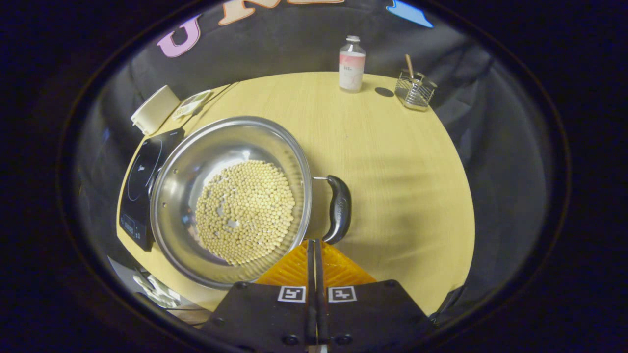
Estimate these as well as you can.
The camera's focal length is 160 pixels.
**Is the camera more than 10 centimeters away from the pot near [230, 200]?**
yes

